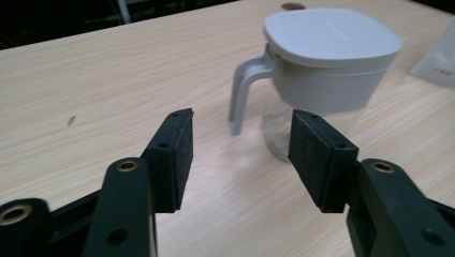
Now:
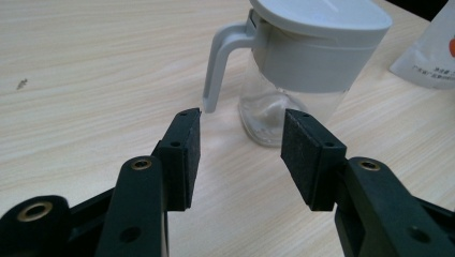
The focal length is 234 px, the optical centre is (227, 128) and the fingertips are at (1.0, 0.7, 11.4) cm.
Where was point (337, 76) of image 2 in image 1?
[352, 97]
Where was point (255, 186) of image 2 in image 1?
[283, 202]
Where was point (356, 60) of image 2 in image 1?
[369, 82]
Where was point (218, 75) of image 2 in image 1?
[242, 102]
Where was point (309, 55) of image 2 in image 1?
[323, 82]
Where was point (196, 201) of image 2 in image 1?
[230, 219]
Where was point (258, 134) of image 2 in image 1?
[281, 151]
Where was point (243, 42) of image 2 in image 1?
[262, 74]
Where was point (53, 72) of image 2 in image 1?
[95, 107]
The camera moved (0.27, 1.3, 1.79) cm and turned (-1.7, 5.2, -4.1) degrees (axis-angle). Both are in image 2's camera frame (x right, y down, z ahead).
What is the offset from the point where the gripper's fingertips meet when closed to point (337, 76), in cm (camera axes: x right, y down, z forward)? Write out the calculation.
Same point in image 1: (352, 97)
Lens distortion: small
Corrected for the turn = (352, 97) rotated by (1.7, -5.2, 4.1) degrees = (328, 99)
Disparity in y = 99 - 76 = 23 px
Pixels from centre = 99 - 128 = -29 px
Depth = (focal length · move down - pixels from centre · move ahead) / disparity = (234 · 1.3 - (-29) · 1.79) / 23 = (304.2 - (-51.91)) / 23 = 356.11 / 23 = 15.5 cm
Right of the camera = (x - centre x) · depth / focal length = (337 - 227) · 15.5 / 234 = 7.3 cm
Down from the camera = (y - centre y) · depth / focal length = (76 - 128) · 15.5 / 234 = -3.4 cm
From the fingertips = (right, down, depth) - fingertips = (7.3, -3.4, 15.5) - (1.0, 0.7, 11.4) = (6.3, -4.1, 4.1) cm
Between the fingers? no
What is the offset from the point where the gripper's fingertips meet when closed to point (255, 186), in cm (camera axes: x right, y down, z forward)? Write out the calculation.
Same point in image 1: (283, 202)
Lens distortion: small
Corrected for the turn = (283, 202) rotated by (1.7, -5.2, 4.1) degrees = (256, 196)
Disparity in y = 196 - 186 = 10 px
Pixels from centre = 196 - 128 = 68 px
Depth = (focal length · move down - pixels from centre · move ahead) / disparity = (234 · 1.3 - 68 · 1.79) / 10 = (304.2 - 121.72) / 10 = 182.48 / 10 = 18.2 cm
Right of the camera = (x - centre x) · depth / focal length = (255 - 227) · 18.2 / 234 = 2.2 cm
Down from the camera = (y - centre y) · depth / focal length = (186 - 128) · 18.2 / 234 = 4.5 cm
From the fingertips = (right, down, depth) - fingertips = (2.2, 4.5, 18.2) - (1.0, 0.7, 11.4) = (1.2, 3.8, 6.8) cm
Between the fingers? no
